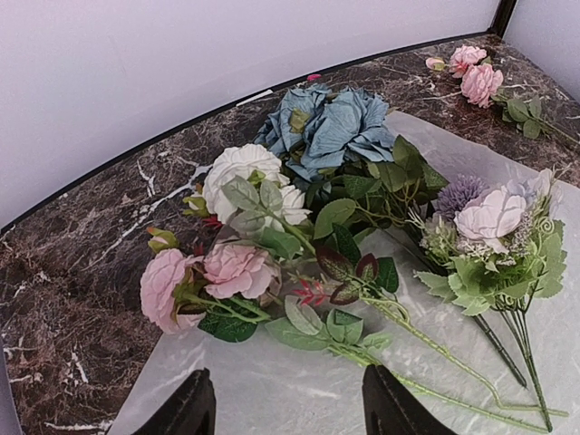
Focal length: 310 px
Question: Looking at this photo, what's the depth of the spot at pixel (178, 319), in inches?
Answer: Somewhere near 10.4 in.

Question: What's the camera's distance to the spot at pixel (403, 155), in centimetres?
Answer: 25.2 cm or so.

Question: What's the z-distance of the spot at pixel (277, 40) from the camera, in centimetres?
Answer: The spot at pixel (277, 40) sits about 39.8 cm away.

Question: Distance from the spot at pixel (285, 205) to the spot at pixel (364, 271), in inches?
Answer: Roughly 3.5 in.

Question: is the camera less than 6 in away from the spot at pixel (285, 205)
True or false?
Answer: False.

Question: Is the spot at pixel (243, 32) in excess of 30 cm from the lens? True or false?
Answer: True.

